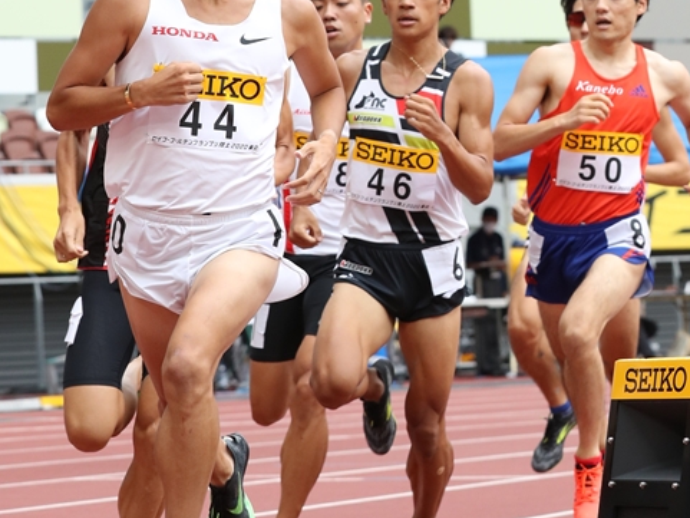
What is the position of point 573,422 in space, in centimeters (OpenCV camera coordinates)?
(115, 83, 1813)

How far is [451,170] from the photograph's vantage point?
13039 mm

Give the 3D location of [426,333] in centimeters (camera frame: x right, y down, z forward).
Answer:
(30, 27, 1318)

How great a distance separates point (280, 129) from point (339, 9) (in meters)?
3.89

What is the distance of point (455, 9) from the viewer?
52.0 metres

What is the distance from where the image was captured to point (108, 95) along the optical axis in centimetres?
1037

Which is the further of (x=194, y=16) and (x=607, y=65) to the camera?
(x=607, y=65)

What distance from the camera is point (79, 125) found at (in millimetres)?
10700

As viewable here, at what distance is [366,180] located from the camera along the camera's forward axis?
44.8ft

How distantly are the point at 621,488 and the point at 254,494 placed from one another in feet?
33.6

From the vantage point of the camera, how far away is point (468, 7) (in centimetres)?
5163

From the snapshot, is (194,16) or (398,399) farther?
(398,399)

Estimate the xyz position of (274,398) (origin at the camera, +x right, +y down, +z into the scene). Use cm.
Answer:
(-29, 57, 1464)

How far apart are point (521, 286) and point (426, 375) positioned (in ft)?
21.1

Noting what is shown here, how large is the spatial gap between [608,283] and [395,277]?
79.1 inches

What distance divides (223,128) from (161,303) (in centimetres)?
55

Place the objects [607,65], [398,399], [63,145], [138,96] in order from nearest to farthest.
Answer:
[138,96] → [63,145] → [607,65] → [398,399]

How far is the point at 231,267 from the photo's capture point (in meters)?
10.4

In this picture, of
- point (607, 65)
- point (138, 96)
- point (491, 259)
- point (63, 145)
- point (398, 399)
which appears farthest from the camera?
point (491, 259)

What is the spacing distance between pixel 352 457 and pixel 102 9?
13.6 meters

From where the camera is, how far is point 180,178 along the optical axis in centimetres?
1054

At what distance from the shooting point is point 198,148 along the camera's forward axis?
1051 centimetres

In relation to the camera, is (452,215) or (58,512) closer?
(452,215)
